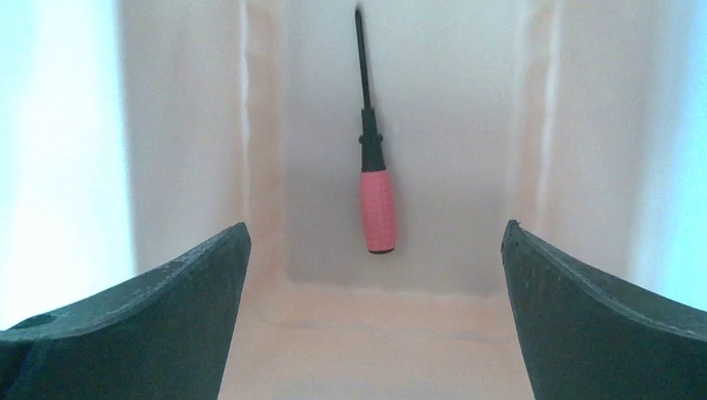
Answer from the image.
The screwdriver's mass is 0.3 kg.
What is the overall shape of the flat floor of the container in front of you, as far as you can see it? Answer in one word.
Rectangular
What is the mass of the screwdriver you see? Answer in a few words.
0.3 kg
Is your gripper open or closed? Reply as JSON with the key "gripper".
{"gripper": "open"}
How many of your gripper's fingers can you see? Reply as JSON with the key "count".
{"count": 2}
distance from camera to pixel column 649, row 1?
27cm
